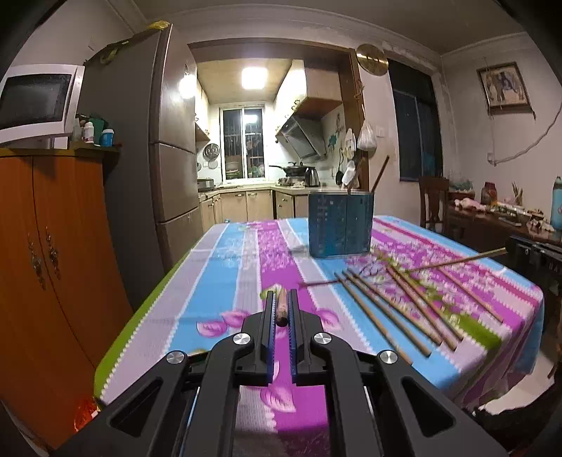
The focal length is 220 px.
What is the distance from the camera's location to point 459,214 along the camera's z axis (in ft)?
3.073

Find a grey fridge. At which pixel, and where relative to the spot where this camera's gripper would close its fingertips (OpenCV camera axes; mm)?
(154, 158), offset (-542, -383, 635)

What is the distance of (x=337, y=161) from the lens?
84.52 inches

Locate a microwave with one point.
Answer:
(33,102)

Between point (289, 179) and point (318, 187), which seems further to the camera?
point (289, 179)

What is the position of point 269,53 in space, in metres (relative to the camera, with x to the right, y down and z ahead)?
(-0.097, -1.650, 1.385)

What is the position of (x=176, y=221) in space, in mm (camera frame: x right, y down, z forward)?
(-499, -85, 953)

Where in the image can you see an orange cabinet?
[53,253]

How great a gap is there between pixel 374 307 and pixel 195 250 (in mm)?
460

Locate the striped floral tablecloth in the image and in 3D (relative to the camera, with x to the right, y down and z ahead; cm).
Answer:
(224, 280), at (-10.2, 7.5, 38.4)

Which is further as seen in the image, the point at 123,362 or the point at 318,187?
the point at 318,187

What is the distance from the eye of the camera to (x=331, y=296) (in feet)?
1.057

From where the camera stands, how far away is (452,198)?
1.697 meters

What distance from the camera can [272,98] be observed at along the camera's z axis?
3.149 m

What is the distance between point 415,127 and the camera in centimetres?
169.9

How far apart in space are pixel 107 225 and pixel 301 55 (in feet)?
6.542

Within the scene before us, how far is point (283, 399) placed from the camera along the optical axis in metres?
0.154

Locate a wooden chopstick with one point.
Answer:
[281, 309]

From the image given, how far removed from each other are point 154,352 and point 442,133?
9.600 ft

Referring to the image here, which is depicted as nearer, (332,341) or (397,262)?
(332,341)

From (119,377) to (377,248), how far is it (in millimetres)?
573

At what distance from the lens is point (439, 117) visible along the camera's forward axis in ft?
5.646

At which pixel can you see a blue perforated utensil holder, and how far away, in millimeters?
(339, 224), 449 millimeters
